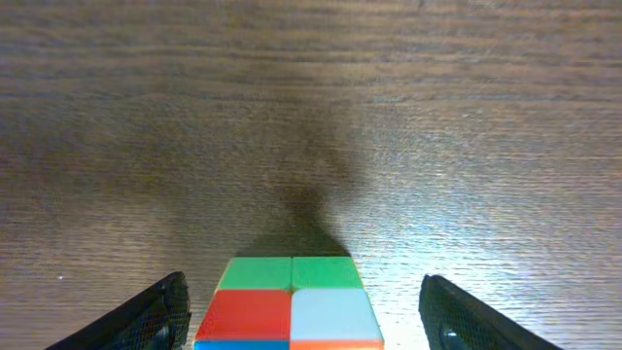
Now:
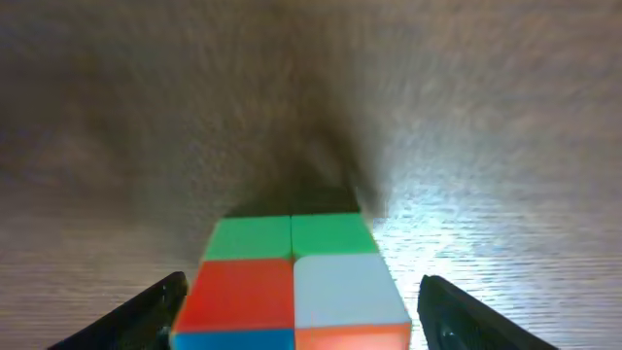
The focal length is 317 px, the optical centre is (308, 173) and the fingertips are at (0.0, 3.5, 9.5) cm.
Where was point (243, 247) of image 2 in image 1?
[254, 280]
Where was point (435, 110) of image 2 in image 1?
[422, 175]
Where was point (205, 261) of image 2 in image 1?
[219, 289]
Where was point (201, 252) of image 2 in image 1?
[216, 281]
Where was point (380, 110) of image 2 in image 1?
[376, 174]
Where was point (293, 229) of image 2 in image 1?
[293, 268]
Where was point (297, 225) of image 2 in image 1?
[297, 265]
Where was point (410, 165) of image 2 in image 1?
[405, 219]
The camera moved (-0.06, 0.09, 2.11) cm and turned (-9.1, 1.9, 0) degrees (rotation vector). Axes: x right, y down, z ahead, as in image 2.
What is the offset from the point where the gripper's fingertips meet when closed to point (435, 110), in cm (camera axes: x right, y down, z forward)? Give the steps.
Match in image 1: (422, 175)
Lens distortion: small
Corrected for the turn = (422, 175) rotated by (9.1, -1.9, 0) degrees = (411, 125)
Parallax in x = 411 - 435 = -24 px
Pixels from centre = 411 - 308 = 103 px
Depth = (focal length * move right - pixels from centre * move ahead) / parallax = (317 * (-0.06) - 103 * 2.11) / (-24) = (-19.02 - 217.33) / (-24) = -236.35 / (-24) = 9.8 cm
Right of the camera = (x - centre x) * depth / focal length = (435 - 308) * 9.8 / 317 = 3.9 cm
Down from the camera = (y - centre y) * depth / focal length = (110 - 173) * 9.8 / 317 = -1.9 cm
Offset = (right, down, depth) - fingertips = (3.9, -1.9, 9.8) - (0.0, 3.5, 9.5) = (3.9, -5.4, 0.3) cm
Between the fingers? no
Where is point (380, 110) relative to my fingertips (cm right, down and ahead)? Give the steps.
Match in image 1: (376, 174)
Lens distortion: small
Corrected for the turn = (376, 174) rotated by (9.1, -1.9, 0) degrees = (366, 123)
Parallax in x = 366 - 380 = -14 px
Pixels from centre = 366 - 308 = 58 px
Depth = (focal length * move right - pixels from centre * move ahead) / parallax = (317 * (-0.06) - 58 * 2.11) / (-14) = (-19.02 - 122.38) / (-14) = -141.4 / (-14) = 10.1 cm
Right of the camera = (x - centre x) * depth / focal length = (380 - 308) * 10.1 / 317 = 2.3 cm
Down from the camera = (y - centre y) * depth / focal length = (110 - 173) * 10.1 / 317 = -2.0 cm
Offset = (right, down, depth) - fingertips = (2.3, -2.0, 10.1) - (0.0, 3.5, 9.5) = (2.3, -5.5, 0.6) cm
Between the fingers? no
